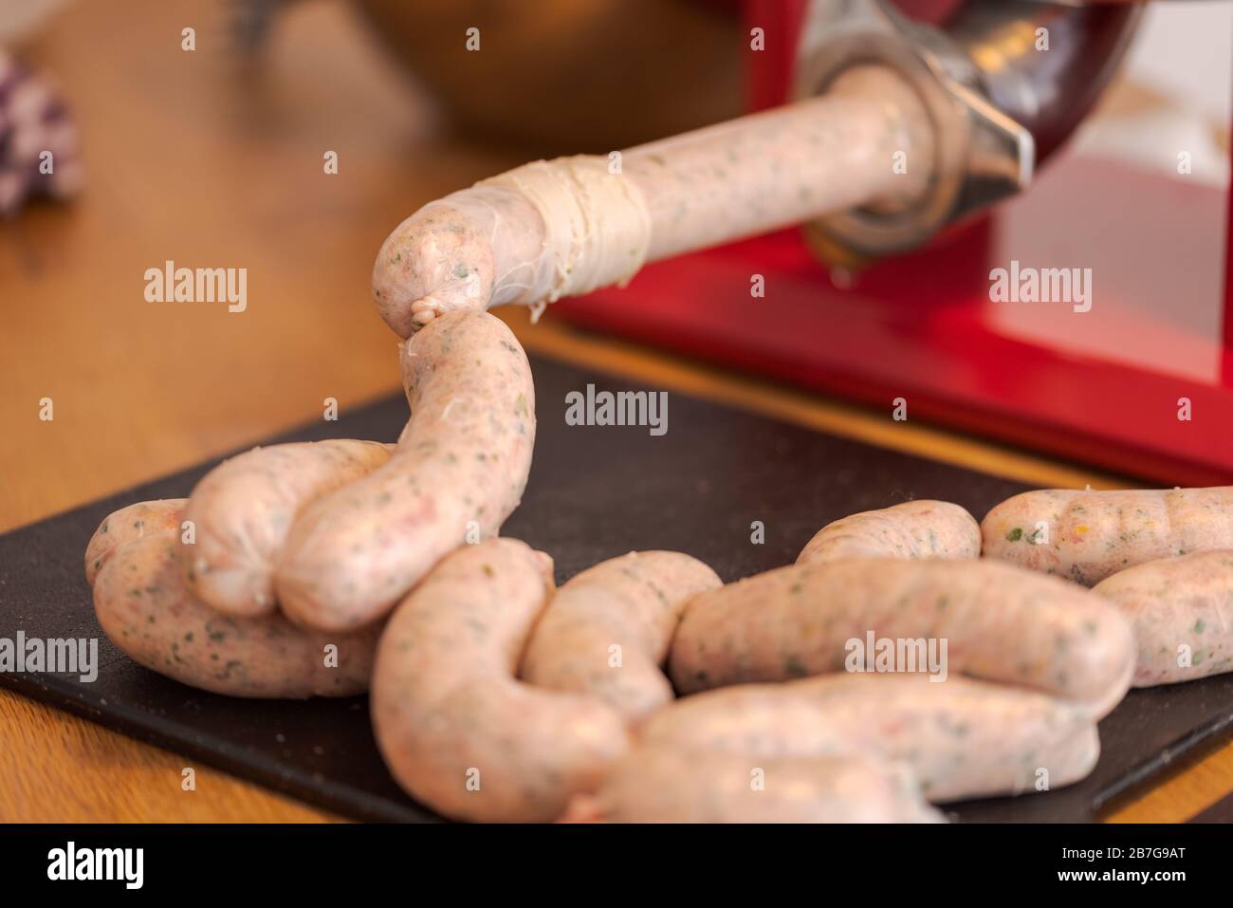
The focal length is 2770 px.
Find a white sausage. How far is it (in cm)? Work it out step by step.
Position in the image: (420, 480)
Edge pixels: (312, 625), (517, 342)
Size in pixels = √((517 - 312)² + (625 - 342)²) = 349 px
Physical size ≈ 8.0 cm
Distance from the camera = focal length · physical size / size in pixels = 2770 · 8.0 / 349 = 63.5 cm
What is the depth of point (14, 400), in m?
0.918
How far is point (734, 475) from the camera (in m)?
0.813
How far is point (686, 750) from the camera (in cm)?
57.1
